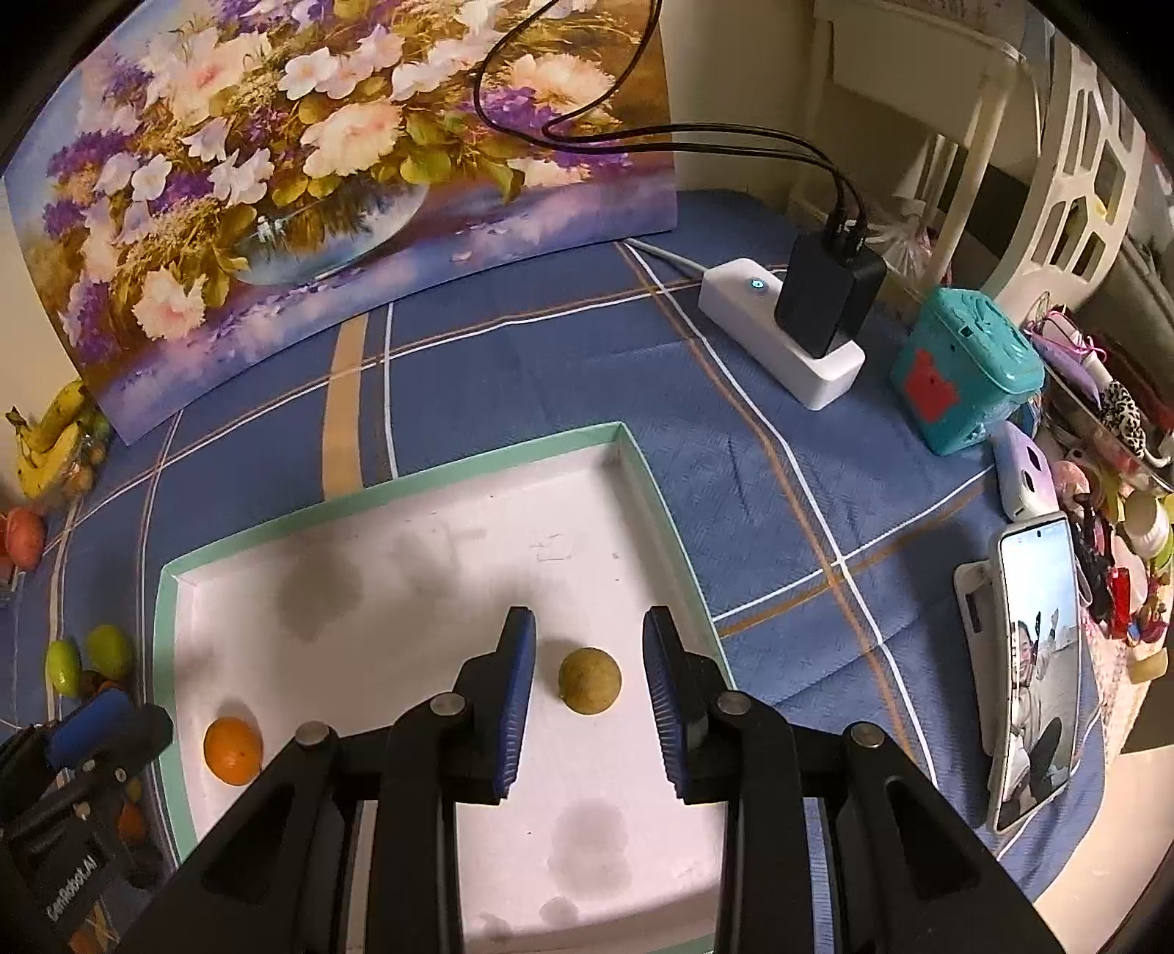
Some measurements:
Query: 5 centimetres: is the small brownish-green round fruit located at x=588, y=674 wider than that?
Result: no
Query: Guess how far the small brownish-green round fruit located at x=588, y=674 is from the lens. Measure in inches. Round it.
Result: about 6 inches
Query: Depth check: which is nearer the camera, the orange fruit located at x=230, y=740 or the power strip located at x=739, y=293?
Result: the orange fruit
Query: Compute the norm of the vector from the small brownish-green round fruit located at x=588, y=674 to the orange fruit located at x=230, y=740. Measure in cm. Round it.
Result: about 18 centimetres
